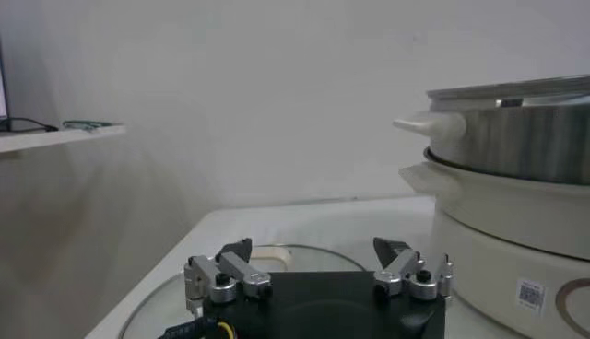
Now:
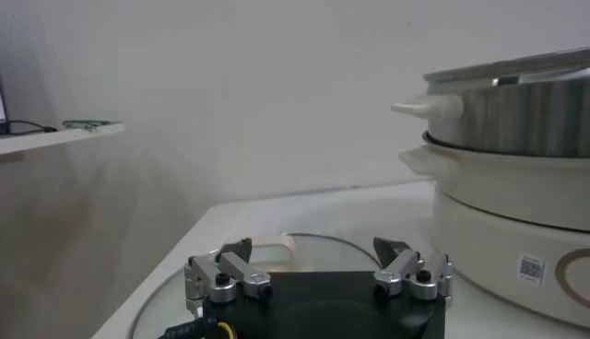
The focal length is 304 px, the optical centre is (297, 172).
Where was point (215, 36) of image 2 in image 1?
[220, 42]
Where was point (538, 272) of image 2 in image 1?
[538, 299]
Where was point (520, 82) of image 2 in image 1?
[523, 105]
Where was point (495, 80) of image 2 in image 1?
[498, 101]
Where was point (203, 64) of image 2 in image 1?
[207, 70]
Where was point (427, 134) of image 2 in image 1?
[428, 151]
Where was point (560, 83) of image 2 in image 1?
[564, 108]
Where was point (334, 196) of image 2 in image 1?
[332, 207]
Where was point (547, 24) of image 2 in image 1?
[552, 44]
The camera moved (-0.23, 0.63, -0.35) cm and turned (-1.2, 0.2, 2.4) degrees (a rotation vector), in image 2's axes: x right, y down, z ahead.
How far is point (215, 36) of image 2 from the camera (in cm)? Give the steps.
Match in image 1: (220, 42)
Lens distortion: small
Corrected for the turn = (220, 42) rotated by (1.2, -0.2, -2.4) degrees = (213, 38)
Parallax in x = 213 - 215 = -2 px, too small to triangulate
Estimated depth: about 61.0 cm
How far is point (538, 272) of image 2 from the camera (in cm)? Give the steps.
Match in image 1: (538, 299)
Lens distortion: small
Corrected for the turn = (538, 299) rotated by (1.2, -0.2, -2.4) degrees = (539, 281)
Parallax in y = 281 - 272 = 9 px, too small to triangulate
Estimated depth: about 23.7 cm
